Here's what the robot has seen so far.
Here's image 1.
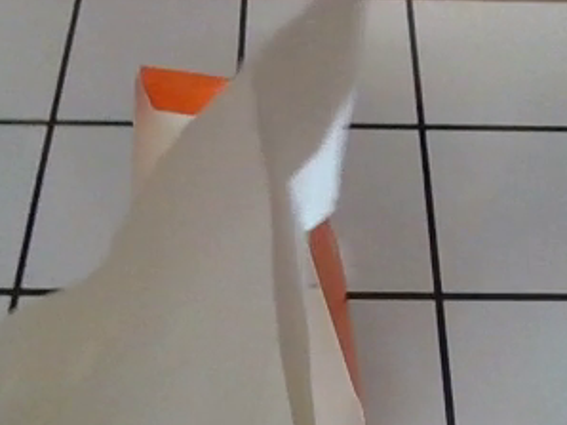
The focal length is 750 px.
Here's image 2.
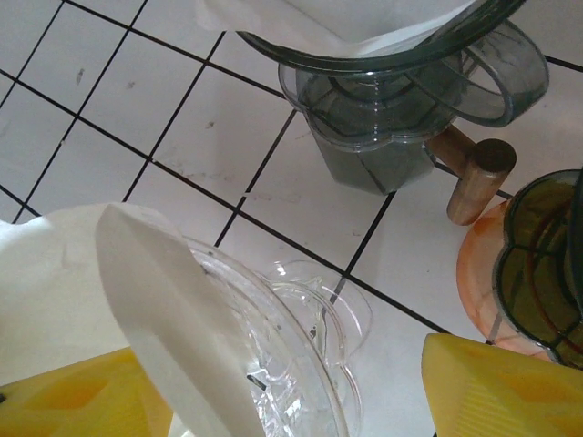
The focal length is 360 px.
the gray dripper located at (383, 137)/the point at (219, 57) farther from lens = the point at (219, 57)
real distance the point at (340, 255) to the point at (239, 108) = 15.0 cm
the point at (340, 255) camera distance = 26.1 cm
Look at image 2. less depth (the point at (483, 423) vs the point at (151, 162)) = the point at (483, 423)
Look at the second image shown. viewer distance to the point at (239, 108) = 30.3 cm
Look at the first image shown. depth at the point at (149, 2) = 45.3 cm
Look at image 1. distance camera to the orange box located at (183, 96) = 25.5 cm
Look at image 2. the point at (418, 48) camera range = 9.4 cm
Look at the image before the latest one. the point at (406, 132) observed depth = 40.4 cm
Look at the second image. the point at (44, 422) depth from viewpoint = 5.8 cm
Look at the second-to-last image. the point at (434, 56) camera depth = 43.2 cm
